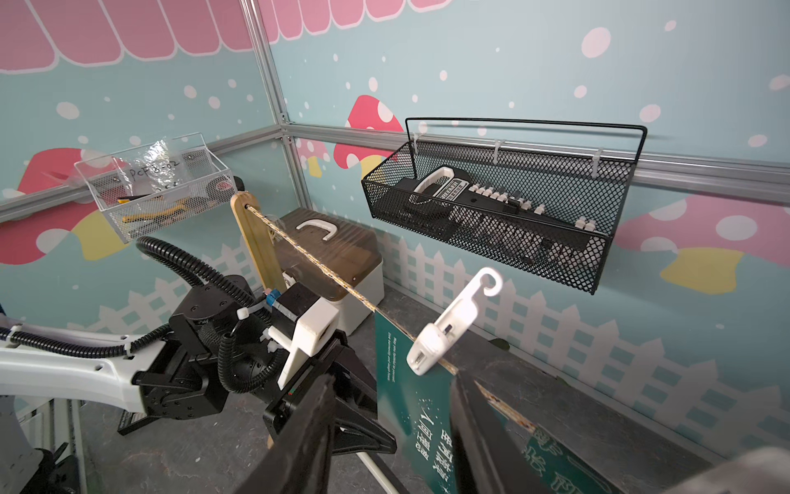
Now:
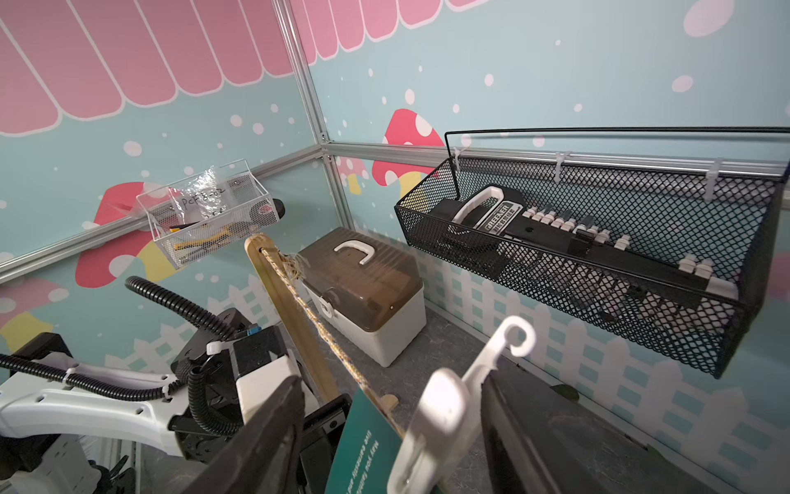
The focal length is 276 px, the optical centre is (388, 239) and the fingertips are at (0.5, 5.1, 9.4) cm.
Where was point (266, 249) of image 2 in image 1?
[254, 207]
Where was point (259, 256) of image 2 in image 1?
[247, 215]
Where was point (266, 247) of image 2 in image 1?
[252, 205]
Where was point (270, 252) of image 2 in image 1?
[254, 210]
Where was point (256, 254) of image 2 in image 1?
[243, 212]
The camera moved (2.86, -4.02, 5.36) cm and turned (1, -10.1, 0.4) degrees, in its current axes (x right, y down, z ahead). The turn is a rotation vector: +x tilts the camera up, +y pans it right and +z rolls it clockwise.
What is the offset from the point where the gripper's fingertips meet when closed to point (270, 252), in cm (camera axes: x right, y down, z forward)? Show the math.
Match in image 1: (254, 210)
Lens distortion: small
Without the rotation = (254, 210) rotated by (-1, 10.1, -0.4) degrees = (310, 217)
Parallax in x = 310 - 270 = 40 px
Pixels from centre = 310 - 388 = -78 px
Depth = (focal length × move right - pixels from centre × move ahead) / parallax = (276 × 2.86 - (-78) × 5.36) / 40 = (789.36 - (-418.08)) / 40 = 1207.44 / 40 = 30.2 cm
Right of the camera = (x - centre x) × depth / focal length = (270 - 388) × 30.2 / 276 = -12.9 cm
Down from the camera = (y - centre y) × depth / focal length = (252 - 239) × 30.2 / 276 = 1.4 cm
Offset = (right, down, depth) - fingertips = (-12.9, 1.4, 30.2) - (0.5, 5.1, 9.4) = (-13.4, -3.7, 20.8) cm
If I closed now, would that point be between the fingertips? no
